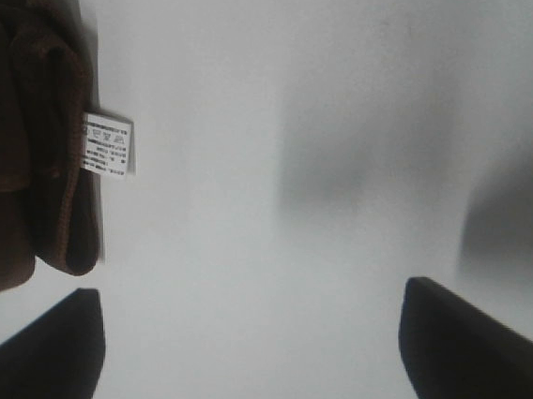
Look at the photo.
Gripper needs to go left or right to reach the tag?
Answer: Left.
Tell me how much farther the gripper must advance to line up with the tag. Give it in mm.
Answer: Roughly 97 mm.
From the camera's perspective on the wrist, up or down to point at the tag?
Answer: Up.
